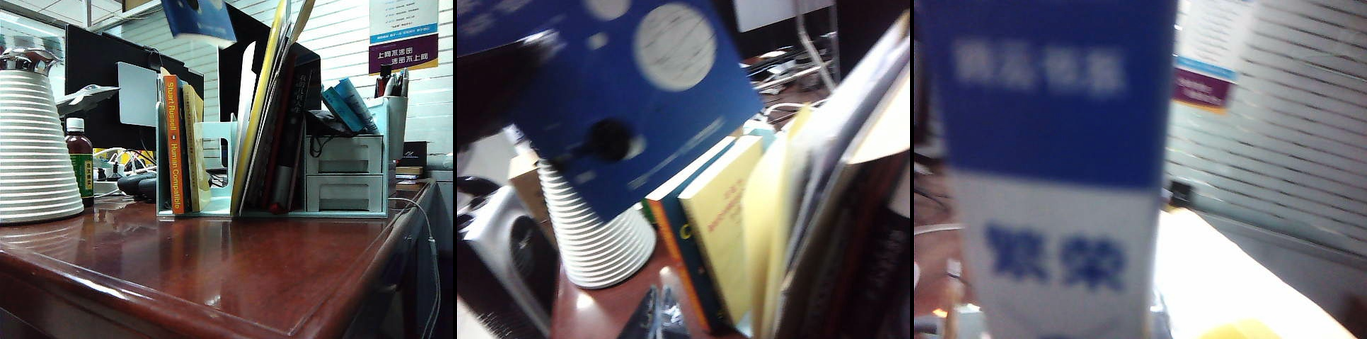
Which lies at a shorter distance from the camera: point (922,273) or point (944,196)?
point (922,273)
what is distance of point (921,286) to the camera
In mm, please. A rough figure will do.
647
Out of point (1187,41) and point (944,277), which is closer in?
point (944,277)
the depth at point (1176,169) (mm)? A rough figure will do.
1573
From where this photo was taken, how far away is point (926,272) (mm)? A rough figure will do.
698
Distance, point (1187,41) to point (1176,169) (mm)? A rough figure will do.
584
